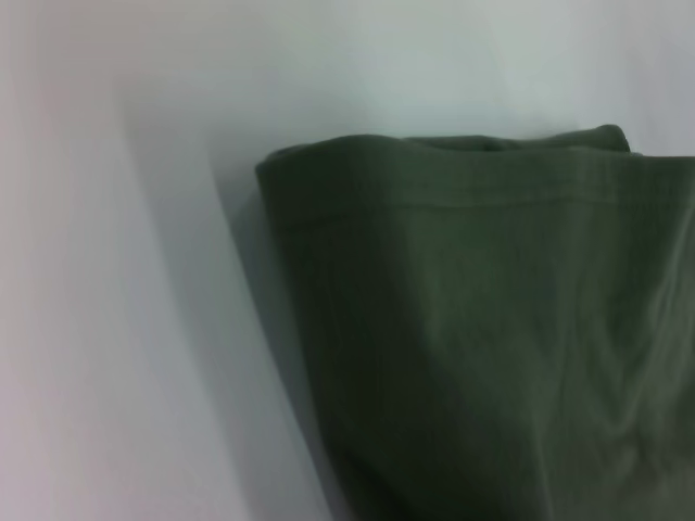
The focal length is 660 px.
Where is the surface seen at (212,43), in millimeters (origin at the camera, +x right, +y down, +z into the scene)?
(-36, -63, 190)

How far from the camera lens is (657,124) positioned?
16.34 inches

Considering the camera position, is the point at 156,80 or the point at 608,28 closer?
the point at 156,80

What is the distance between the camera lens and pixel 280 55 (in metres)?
0.208

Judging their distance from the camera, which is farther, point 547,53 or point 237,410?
point 547,53

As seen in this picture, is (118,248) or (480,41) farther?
(480,41)

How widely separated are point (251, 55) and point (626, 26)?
1.012 ft

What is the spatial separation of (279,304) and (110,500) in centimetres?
6.6

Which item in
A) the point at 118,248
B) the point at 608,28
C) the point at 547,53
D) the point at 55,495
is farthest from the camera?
the point at 608,28

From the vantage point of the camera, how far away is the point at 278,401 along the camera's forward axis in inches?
7.00

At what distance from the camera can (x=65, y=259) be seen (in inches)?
5.81

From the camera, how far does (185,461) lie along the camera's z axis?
0.513ft

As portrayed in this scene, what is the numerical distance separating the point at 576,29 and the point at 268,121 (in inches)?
9.39

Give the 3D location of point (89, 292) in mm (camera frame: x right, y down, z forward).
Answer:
(-56, 6, 150)

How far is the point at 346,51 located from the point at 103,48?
0.296 ft

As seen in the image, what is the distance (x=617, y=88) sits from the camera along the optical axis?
38.5cm

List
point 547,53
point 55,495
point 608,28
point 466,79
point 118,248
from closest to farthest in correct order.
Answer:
point 55,495 < point 118,248 < point 466,79 < point 547,53 < point 608,28

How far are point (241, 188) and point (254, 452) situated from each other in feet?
0.234

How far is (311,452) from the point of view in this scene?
0.596 ft

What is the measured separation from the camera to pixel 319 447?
7.25 inches

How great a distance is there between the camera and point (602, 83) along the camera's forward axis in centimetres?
37.2

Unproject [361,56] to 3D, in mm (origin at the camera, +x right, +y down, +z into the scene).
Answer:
(7, -73, 235)

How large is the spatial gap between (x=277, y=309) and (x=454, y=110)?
12.9 cm
